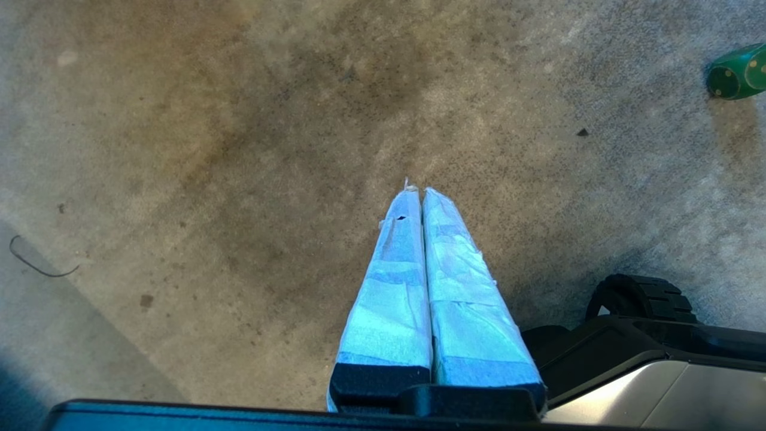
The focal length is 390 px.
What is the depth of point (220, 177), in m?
0.529
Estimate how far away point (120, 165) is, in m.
0.528
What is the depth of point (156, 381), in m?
0.607
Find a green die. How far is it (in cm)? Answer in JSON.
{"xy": [736, 80], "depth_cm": 44.6}
